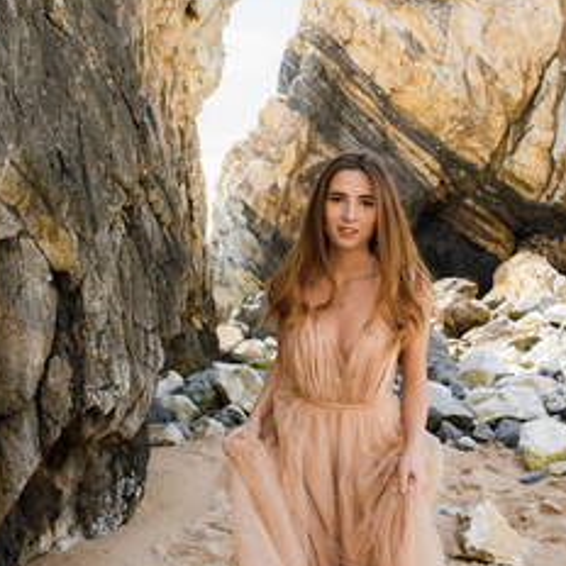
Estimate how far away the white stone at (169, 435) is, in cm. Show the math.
Edges: (149, 438), (185, 435)
True size ≈ 35.4 cm
Size in pixels = √((185 − 149)² + (438 − 435)²) = 36 px
Focal length ≈ 640 px
Depth = focal length × true size / size in pixels = 640 × 35.4 / 36 = 629.3 cm
